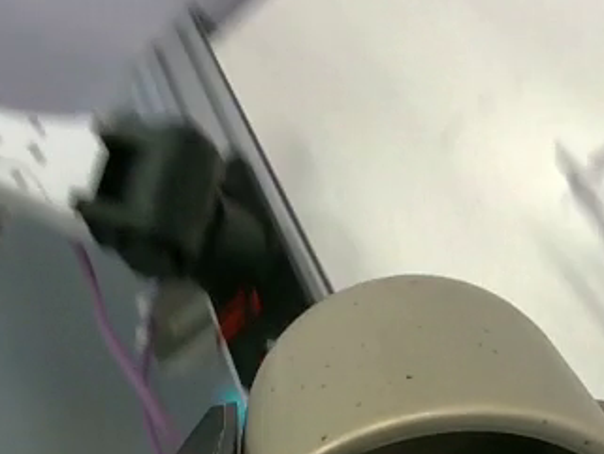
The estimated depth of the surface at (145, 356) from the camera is 56.6 centimeters.
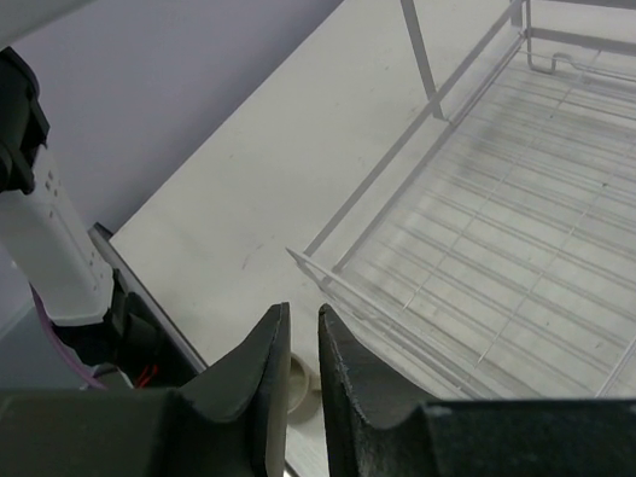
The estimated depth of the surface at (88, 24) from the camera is 64.2 centimeters.
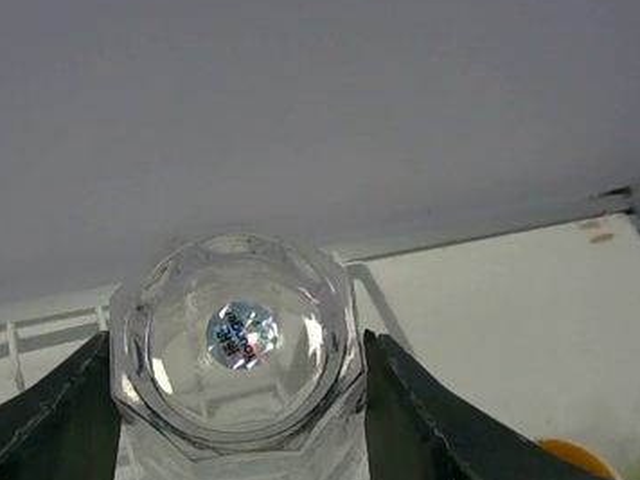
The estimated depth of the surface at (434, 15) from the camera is 50.8 centimeters.
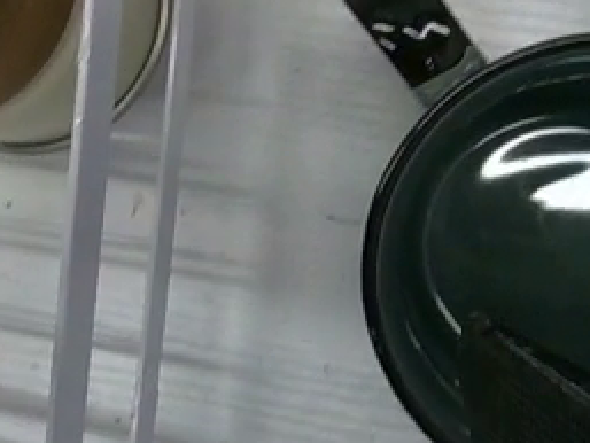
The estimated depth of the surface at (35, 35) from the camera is 16.6 centimeters.
